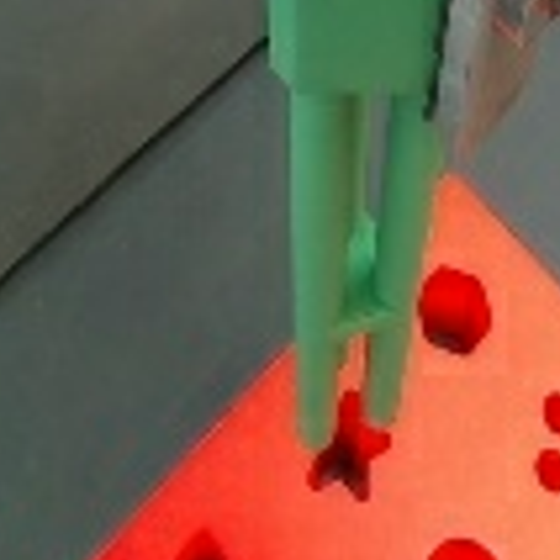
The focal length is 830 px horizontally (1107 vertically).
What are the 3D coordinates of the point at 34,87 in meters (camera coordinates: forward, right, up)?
(0.426, -0.126, 0.075)

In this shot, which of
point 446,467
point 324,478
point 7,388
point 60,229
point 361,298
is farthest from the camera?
point 60,229

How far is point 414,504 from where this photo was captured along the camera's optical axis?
34.3 centimetres

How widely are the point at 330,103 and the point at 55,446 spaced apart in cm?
29.3

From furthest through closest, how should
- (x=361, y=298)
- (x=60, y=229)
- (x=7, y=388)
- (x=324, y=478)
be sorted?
(x=60, y=229), (x=7, y=388), (x=324, y=478), (x=361, y=298)

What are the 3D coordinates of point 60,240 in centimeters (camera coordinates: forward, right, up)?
(45.0, -11.7, 1.7)

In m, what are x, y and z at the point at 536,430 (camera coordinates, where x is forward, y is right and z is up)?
(0.354, 0.110, -0.048)

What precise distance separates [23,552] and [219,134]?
7.60 inches

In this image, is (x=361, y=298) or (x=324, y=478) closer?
(x=361, y=298)

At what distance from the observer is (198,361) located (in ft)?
1.389

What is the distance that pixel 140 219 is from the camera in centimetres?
45.4

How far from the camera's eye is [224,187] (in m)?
0.460

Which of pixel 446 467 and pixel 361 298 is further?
pixel 446 467

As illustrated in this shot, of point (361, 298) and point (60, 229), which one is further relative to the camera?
point (60, 229)

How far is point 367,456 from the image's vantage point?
14.35 inches

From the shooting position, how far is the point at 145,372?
0.421 metres

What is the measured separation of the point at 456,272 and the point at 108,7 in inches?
8.36

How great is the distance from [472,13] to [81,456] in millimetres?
326

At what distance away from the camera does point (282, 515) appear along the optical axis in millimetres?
343

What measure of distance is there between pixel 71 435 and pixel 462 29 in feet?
1.071

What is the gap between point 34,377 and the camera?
1.383 feet

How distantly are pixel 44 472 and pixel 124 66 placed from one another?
165mm

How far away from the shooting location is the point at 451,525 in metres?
0.340
